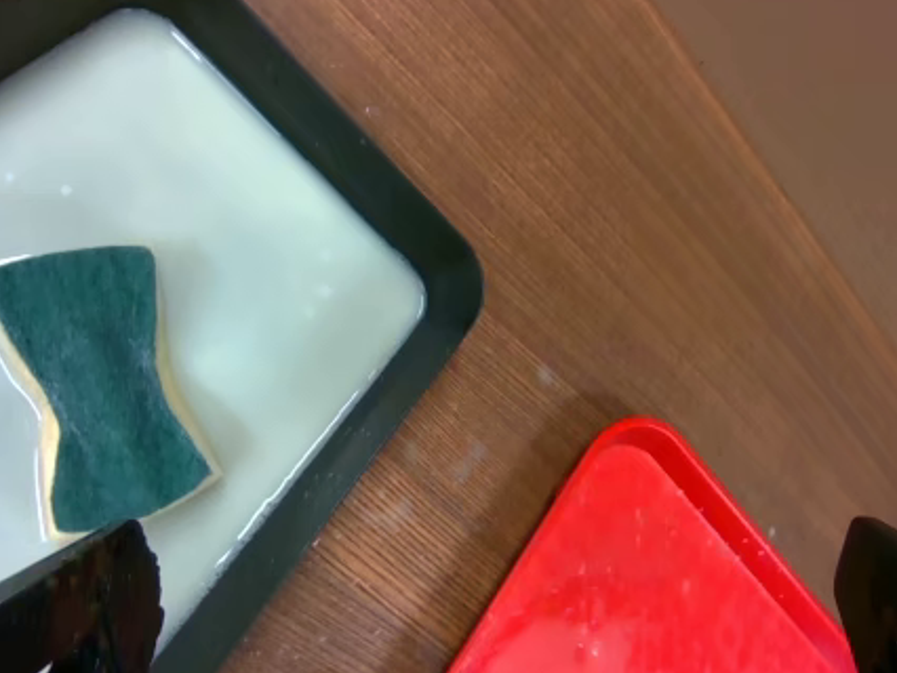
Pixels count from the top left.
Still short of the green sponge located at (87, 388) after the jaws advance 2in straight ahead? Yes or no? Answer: Yes.
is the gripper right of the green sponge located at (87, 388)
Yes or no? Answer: Yes.
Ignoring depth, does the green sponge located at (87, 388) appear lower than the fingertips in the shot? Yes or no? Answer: No.
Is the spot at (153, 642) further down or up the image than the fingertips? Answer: Down.
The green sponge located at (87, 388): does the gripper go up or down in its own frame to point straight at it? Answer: Down.
